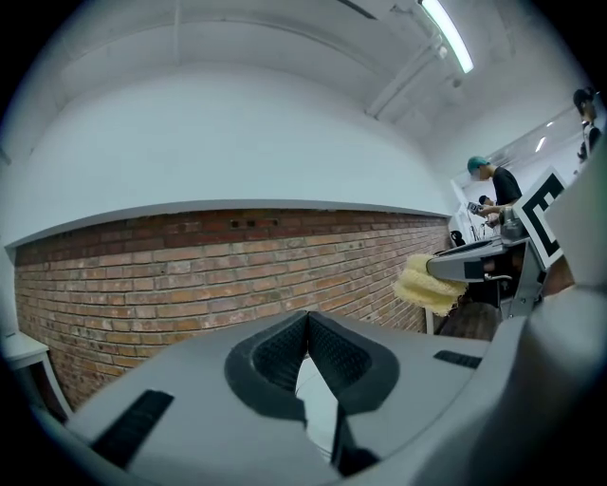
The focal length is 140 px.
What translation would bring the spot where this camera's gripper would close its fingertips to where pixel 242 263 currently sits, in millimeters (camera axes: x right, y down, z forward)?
(-283, 44, 482)

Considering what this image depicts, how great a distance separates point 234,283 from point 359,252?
2.402 feet

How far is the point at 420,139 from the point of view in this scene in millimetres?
2157

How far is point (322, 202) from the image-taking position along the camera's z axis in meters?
0.708

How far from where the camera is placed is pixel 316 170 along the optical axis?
720 millimetres

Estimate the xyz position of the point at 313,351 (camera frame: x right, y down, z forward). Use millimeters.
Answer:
(6, 86, 95)

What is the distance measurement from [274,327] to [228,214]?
2.160 feet

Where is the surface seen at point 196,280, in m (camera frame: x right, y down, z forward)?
(-0.446, 0.162, 0.496)

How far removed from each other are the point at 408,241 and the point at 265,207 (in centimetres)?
128.0

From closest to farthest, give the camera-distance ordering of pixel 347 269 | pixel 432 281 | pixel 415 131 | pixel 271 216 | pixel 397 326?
pixel 432 281, pixel 271 216, pixel 347 269, pixel 397 326, pixel 415 131

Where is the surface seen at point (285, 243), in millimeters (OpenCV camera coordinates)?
(-99, 11, 696)

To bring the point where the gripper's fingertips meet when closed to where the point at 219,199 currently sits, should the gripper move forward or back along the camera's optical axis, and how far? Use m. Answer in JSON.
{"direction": "forward", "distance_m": 0.377}

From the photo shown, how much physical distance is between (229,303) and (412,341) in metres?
0.634

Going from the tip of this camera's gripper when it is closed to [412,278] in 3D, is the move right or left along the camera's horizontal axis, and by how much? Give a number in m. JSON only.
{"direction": "right", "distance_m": 0.141}

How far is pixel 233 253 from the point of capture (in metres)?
0.586

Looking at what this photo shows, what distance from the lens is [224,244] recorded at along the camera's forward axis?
1.903 feet

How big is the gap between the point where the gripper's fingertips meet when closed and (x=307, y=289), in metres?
0.599

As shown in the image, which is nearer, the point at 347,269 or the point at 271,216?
the point at 271,216

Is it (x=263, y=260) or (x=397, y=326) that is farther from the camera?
(x=397, y=326)

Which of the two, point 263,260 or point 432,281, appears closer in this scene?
point 432,281

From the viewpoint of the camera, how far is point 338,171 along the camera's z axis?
791 millimetres

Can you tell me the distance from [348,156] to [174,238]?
111.5 cm

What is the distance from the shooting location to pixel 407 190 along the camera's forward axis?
1167 mm

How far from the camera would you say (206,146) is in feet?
1.647

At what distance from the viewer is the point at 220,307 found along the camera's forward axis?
50.8 centimetres

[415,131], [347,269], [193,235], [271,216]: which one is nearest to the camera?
[193,235]

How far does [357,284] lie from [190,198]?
3.028 feet
